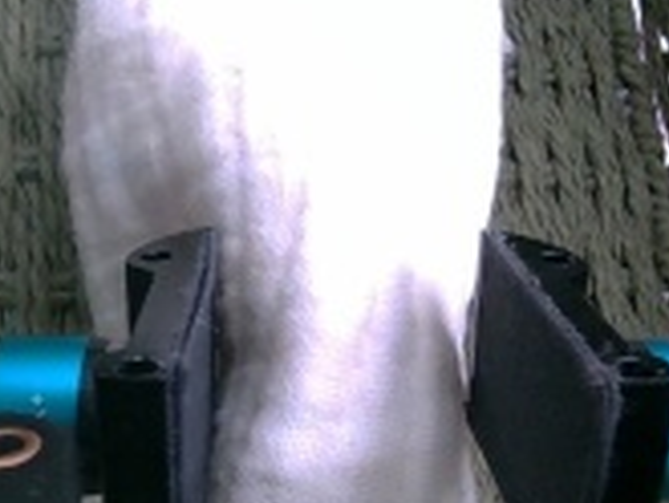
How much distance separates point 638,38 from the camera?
220 millimetres

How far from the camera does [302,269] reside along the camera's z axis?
0.311 ft

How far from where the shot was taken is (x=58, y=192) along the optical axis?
6.15 inches

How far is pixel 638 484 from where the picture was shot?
76 millimetres

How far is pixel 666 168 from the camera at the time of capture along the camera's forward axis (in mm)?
209

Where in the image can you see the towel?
(298, 83)

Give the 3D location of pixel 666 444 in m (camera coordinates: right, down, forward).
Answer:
(0.028, 0.016, 0.076)

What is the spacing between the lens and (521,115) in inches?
7.93

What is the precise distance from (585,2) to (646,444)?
16.8cm

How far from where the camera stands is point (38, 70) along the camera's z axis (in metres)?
0.16

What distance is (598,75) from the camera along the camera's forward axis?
0.21 m

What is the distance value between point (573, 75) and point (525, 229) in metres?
0.04

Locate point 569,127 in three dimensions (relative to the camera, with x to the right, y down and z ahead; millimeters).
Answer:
(53, -28, 206)
